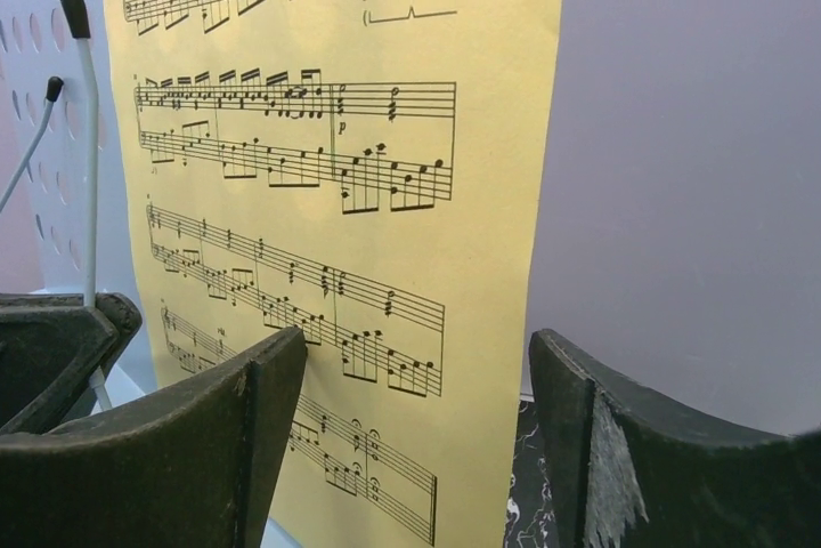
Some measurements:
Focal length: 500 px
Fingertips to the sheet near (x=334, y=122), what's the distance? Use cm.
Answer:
6.5 centimeters
